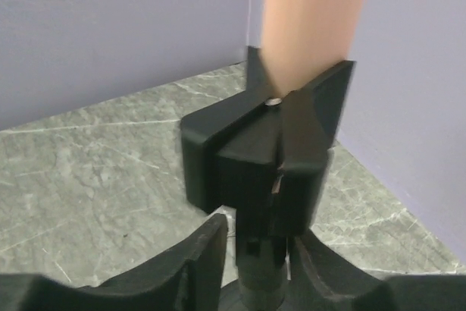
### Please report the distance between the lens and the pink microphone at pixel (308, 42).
10.7 cm.

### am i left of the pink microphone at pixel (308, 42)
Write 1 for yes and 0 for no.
1

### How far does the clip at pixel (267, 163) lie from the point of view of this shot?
8.3 cm.

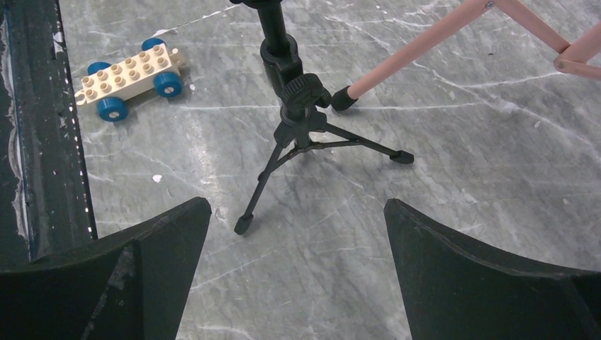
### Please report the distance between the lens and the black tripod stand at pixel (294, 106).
15.8 cm.

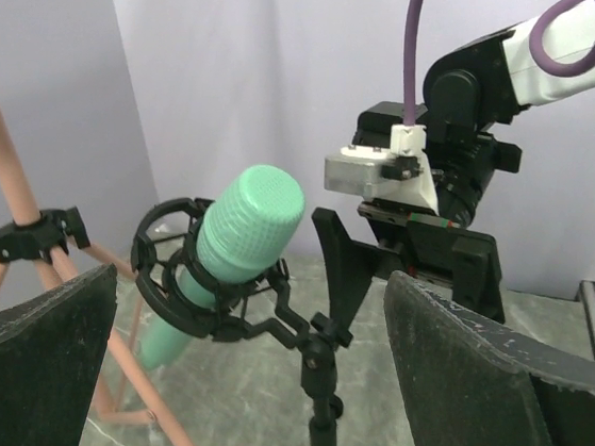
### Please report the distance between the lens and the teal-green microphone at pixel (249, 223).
21.8 cm.

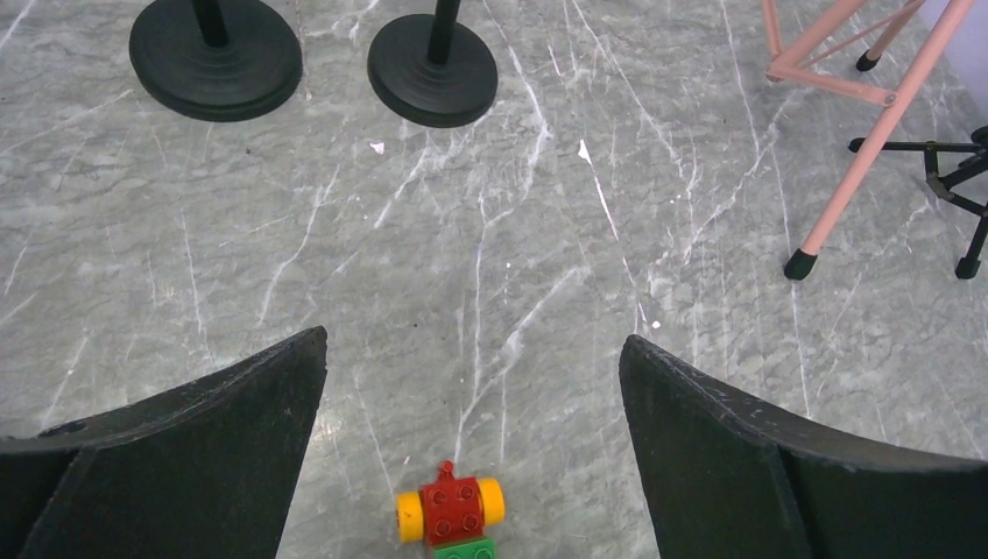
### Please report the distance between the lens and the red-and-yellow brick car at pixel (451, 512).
28.4 cm.

